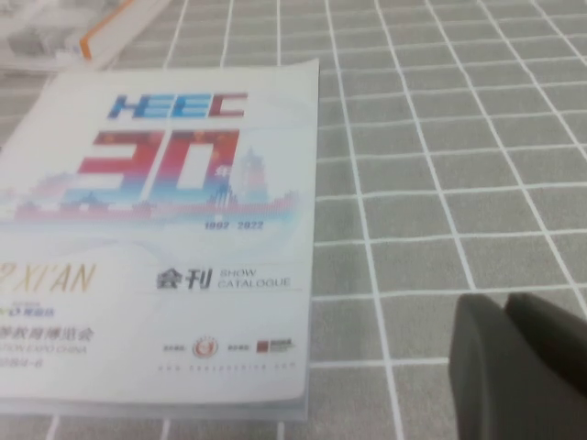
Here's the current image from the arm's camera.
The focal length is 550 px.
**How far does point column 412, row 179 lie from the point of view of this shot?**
Around 0.335 m.

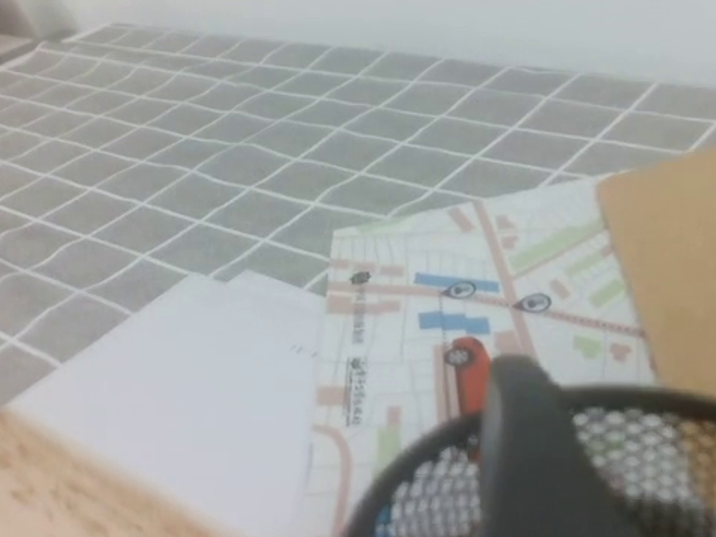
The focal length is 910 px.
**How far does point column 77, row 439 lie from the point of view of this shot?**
Around 0.341 m.

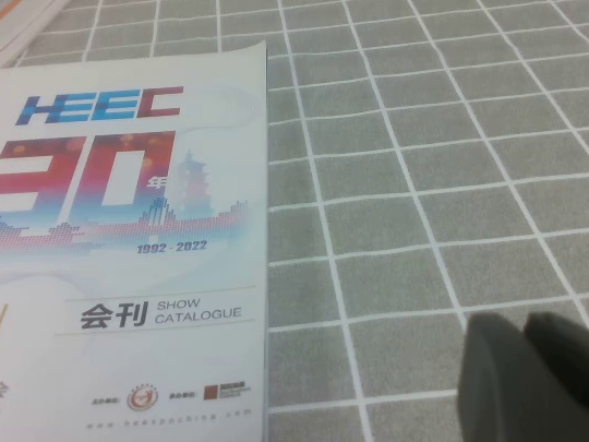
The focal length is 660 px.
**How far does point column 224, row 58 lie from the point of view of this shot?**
Around 0.429 m.

